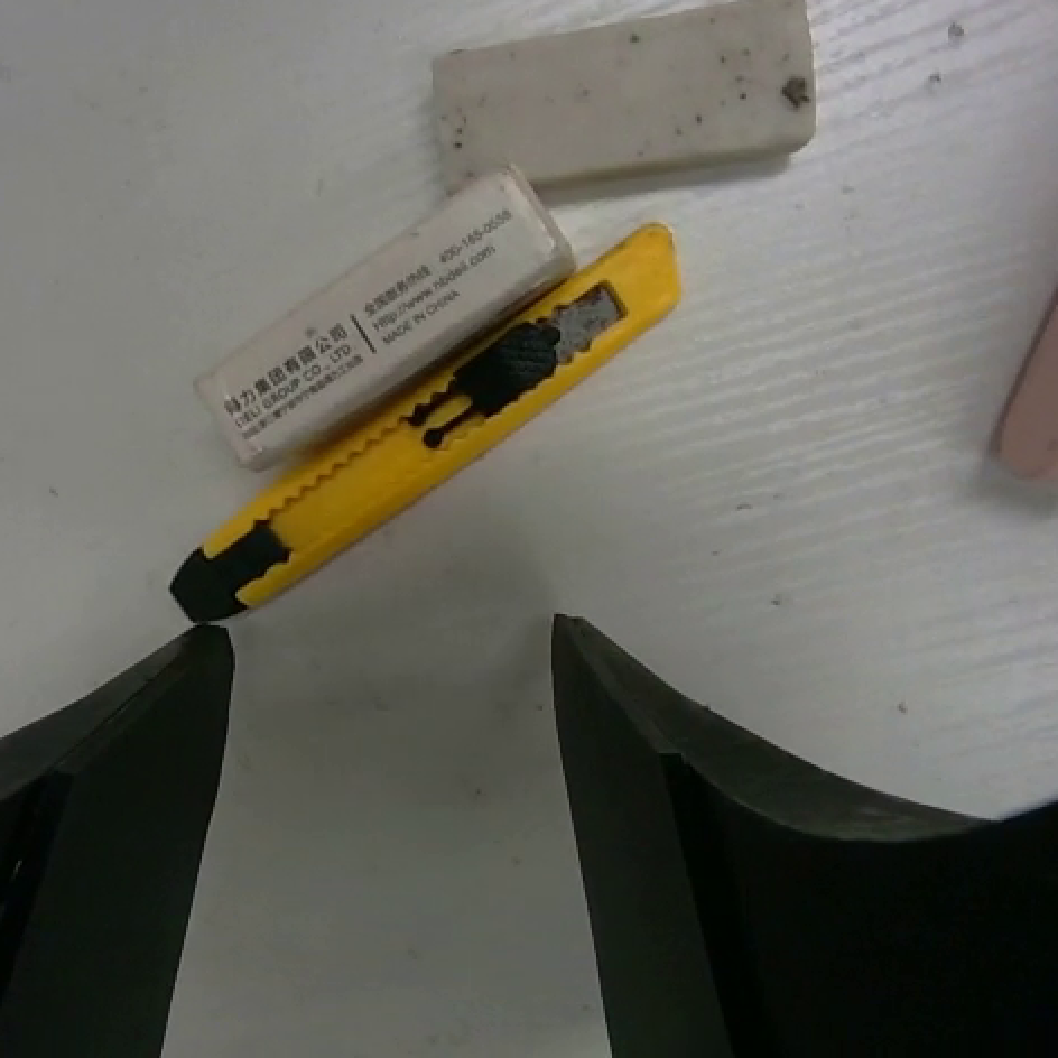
In terms of depth, which comes first from the camera: the beige eraser seen at (624, 88) or the yellow utility knife?
[A] the beige eraser [B] the yellow utility knife
A
The white labelled eraser seen at (384, 319) length?
[A] 35 mm [B] 53 mm [C] 81 mm
B
I'm curious how wide the white labelled eraser seen at (384, 319) is. Report lengths in millimeters.
16 mm
What's the range from the camera to the white labelled eraser seen at (384, 319)?
[A] 120 mm [B] 231 mm [C] 855 mm [D] 445 mm
A
